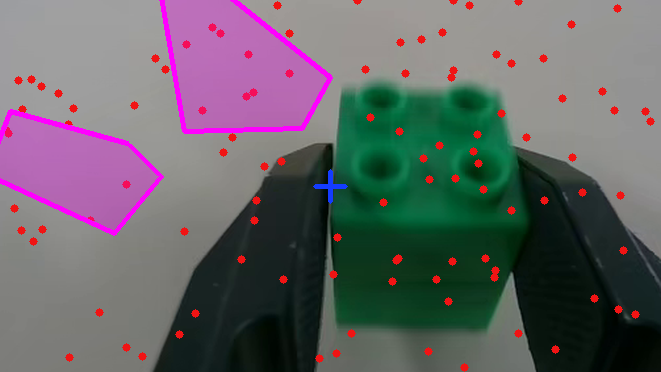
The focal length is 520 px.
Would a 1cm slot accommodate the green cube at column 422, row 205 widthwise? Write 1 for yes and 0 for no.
0
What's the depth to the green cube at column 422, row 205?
approx. 8.2cm
